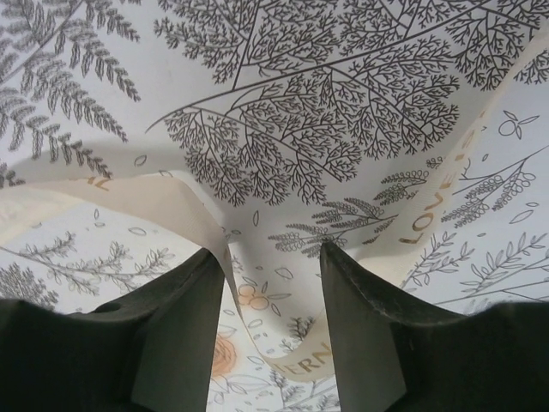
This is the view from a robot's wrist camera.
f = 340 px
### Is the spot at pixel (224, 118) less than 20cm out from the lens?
yep

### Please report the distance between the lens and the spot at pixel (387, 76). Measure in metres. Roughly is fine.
0.12

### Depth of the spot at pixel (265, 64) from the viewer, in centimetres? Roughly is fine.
12

